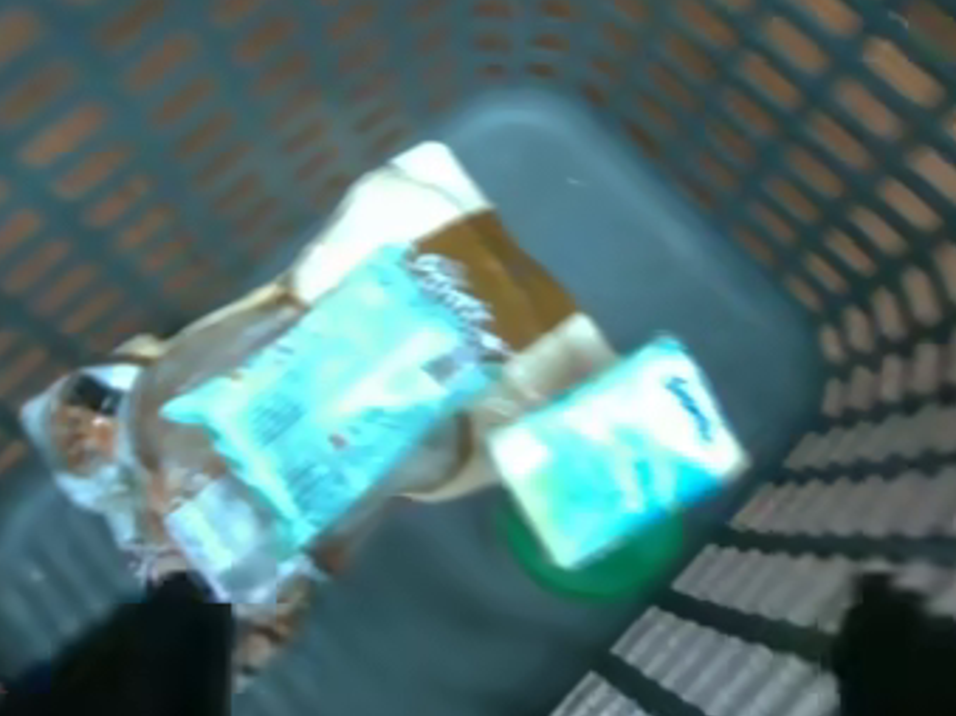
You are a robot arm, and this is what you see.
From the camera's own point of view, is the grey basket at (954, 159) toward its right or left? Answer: Right
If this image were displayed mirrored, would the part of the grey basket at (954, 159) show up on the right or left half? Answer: Left
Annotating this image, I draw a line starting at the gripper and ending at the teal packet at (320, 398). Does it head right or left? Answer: Left
